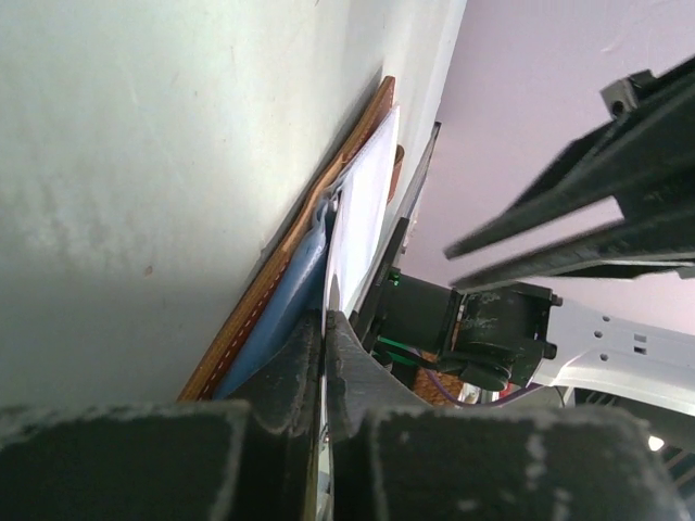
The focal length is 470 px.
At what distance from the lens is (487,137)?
0.640m

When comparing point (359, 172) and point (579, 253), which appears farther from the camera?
point (359, 172)

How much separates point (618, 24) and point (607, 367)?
0.390 m

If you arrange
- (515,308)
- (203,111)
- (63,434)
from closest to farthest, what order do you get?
(63,434)
(203,111)
(515,308)

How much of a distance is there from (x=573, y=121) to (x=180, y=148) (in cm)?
63.2

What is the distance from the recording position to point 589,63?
552 millimetres

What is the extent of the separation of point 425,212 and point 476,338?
38.1 centimetres

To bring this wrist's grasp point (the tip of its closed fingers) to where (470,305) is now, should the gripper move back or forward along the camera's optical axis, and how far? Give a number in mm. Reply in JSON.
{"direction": "forward", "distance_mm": 249}

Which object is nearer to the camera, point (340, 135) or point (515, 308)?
point (340, 135)

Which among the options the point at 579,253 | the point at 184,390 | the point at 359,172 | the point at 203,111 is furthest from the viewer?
the point at 359,172

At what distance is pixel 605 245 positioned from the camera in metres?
0.136

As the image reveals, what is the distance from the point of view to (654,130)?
0.430 feet

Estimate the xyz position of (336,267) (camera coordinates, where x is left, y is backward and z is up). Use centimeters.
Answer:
(0.4, -15.2, -0.2)

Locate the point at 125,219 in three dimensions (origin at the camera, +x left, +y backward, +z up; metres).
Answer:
(0.029, -0.059, 0.005)

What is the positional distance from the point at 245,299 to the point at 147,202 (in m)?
0.051

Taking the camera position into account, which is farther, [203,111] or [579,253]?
[579,253]

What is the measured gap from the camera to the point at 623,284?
26.46 inches

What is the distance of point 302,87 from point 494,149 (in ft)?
1.935

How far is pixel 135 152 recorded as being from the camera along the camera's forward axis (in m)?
0.057

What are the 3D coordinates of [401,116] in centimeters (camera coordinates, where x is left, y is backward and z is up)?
(-3.2, -28.2, 8.7)

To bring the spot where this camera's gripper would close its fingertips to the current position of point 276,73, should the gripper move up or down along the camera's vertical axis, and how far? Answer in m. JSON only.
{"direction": "up", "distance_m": 0.055}

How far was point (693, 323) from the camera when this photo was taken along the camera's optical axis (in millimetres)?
675

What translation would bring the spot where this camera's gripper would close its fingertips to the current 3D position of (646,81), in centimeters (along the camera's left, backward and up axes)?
(-12.0, -3.0, 8.5)

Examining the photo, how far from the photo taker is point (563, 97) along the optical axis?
0.581 metres

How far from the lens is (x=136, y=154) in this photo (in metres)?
0.058

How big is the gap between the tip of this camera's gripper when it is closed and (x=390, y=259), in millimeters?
295

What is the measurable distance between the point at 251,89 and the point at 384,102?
0.363 ft
